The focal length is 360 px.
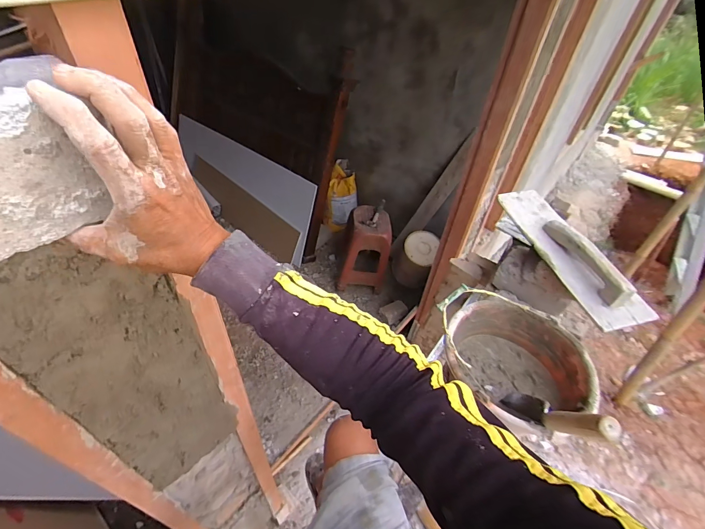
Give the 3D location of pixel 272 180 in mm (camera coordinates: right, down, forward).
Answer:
(-634, -666, 2826)

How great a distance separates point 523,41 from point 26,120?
47.94 inches

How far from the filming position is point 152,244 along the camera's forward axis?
0.299 meters

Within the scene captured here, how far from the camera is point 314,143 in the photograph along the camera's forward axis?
2.386 meters

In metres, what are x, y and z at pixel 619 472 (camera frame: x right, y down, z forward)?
(1.485, 1.155, 1.982)

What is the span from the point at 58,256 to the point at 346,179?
8.468 feet

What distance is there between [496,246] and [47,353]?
2253 millimetres

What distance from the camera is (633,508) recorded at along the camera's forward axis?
1.677m

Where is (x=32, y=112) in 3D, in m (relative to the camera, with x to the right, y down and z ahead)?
(-0.212, -0.101, 0.236)

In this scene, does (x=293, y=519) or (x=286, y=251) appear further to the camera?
(x=286, y=251)

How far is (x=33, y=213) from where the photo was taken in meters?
0.267

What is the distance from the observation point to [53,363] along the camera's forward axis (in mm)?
379

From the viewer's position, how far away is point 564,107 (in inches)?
69.95

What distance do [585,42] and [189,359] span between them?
1675 mm

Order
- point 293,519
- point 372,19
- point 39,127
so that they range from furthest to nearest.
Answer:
point 372,19 > point 293,519 > point 39,127

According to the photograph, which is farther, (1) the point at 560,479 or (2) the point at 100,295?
(2) the point at 100,295

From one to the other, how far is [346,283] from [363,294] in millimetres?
176

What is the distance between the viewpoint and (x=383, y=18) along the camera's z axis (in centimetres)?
204.7

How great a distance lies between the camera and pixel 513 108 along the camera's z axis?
1.192 m

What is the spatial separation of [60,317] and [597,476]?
89.81 inches

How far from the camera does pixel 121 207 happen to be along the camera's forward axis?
0.273m

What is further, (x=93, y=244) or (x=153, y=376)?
(x=153, y=376)

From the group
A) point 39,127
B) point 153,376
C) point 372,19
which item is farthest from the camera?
point 372,19
